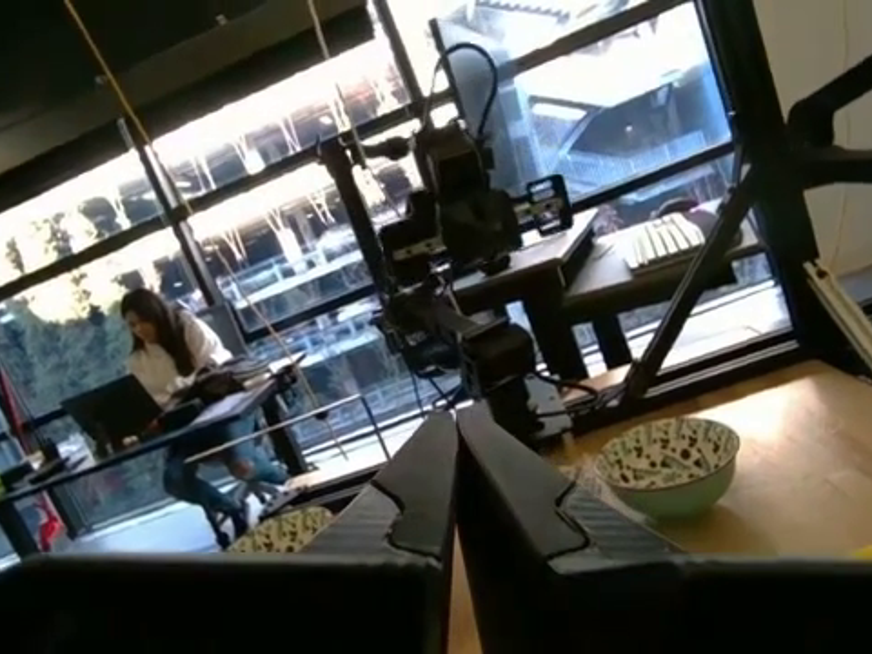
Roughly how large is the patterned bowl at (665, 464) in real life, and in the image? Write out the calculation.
Physical size ≈ 12.2 cm
Edges: (596, 468), (734, 468)
Size in the image = 734 - 596 = 138 px
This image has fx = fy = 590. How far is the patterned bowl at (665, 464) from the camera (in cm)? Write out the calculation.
Depth = focal length · physical size / size in the image = 590 · 12.2 / 138 = 52.2 cm
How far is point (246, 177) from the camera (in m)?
3.182
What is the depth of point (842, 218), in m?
2.796
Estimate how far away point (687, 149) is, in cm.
303.2
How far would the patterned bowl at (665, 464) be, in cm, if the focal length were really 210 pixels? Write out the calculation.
Depth = focal length · physical size / size in the image = 210 · 12.2 / 138 = 18.6 cm
